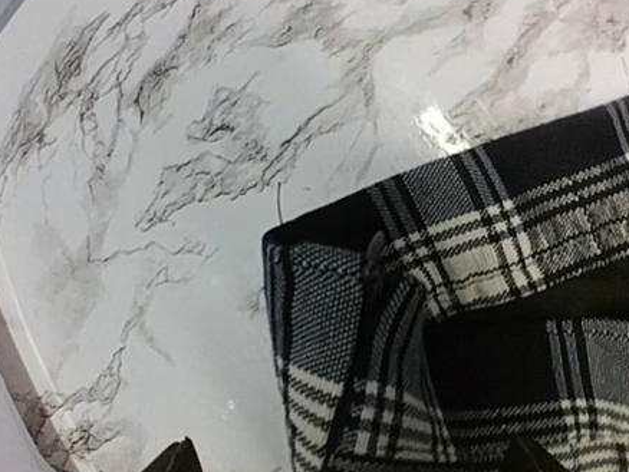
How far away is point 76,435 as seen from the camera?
204 mm

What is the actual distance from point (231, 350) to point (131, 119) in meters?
0.101

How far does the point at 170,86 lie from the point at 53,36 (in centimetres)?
8.7

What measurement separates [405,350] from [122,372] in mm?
137

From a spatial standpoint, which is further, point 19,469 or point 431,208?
point 19,469

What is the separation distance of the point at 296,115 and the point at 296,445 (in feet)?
0.355

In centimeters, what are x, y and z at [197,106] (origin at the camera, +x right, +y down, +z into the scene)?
(-4.5, -4.9, 17.7)

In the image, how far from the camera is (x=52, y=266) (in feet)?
0.671

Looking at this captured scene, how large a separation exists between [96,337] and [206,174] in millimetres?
90

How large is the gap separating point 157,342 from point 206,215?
0.056 metres

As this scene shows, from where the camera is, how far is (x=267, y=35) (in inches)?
6.58

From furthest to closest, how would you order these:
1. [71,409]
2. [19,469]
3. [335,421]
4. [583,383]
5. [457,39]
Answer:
[71,409], [19,469], [457,39], [583,383], [335,421]

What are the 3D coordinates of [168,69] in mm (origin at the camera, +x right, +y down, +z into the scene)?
(-59, -66, 181)

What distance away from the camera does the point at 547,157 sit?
129 millimetres

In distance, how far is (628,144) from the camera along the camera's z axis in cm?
12.5

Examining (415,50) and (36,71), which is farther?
(36,71)

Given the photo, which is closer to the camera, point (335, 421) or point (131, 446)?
point (335, 421)

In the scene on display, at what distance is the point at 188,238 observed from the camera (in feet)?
0.586

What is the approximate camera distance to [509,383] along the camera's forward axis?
0.131 meters

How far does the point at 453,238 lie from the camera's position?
0.134 meters

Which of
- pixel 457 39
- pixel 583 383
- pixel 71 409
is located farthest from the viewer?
pixel 71 409

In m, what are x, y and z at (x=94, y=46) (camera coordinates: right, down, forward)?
(-0.102, -0.085, 0.195)

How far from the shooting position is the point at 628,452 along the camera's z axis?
12.2cm
